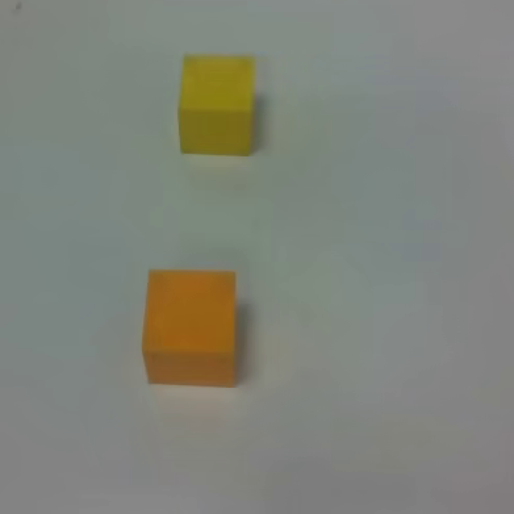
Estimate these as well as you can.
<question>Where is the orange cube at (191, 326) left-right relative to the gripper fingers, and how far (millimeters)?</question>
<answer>10 millimetres to the right.</answer>
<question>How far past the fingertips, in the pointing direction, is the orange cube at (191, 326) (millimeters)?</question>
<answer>204 millimetres.</answer>
